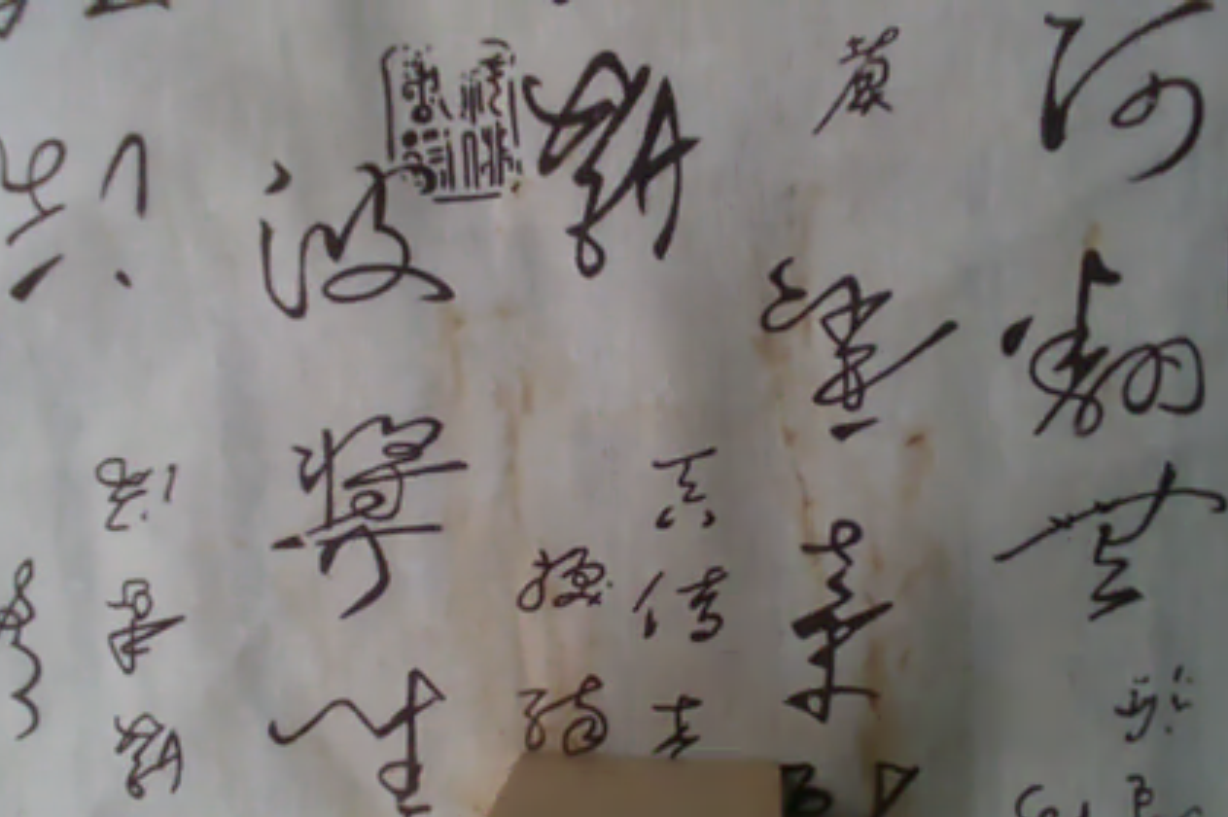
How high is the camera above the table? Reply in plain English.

It's 276 mm up.

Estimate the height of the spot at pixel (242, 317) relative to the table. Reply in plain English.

It's 0 mm up.

